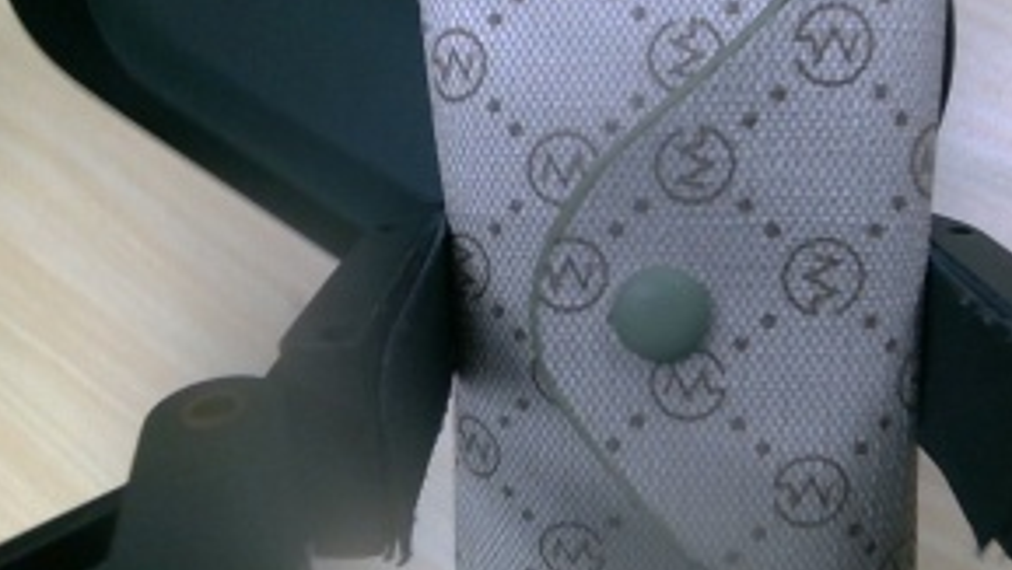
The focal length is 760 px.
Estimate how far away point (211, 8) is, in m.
0.246
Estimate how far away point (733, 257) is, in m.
0.080
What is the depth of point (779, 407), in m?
0.081
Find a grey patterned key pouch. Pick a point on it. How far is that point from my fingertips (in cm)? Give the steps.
Where the fingertips would meet: at (657, 257), depth: about 11.2 cm
Grey patterned key pouch: at (684, 78), depth: about 7.9 cm
Ahead = object depth - fingertip depth = 7.9 - 11.2 = -3.3 cm
Right of the fingertips: about 0.0 cm
Down from the fingertips: about -2.0 cm
Straight-line distance = sqrt(ahead^2 + right^2 + down^2) = sqrt((-3.3)^2 + 0.0^2 + (-2.0)^2) = 3.9 cm
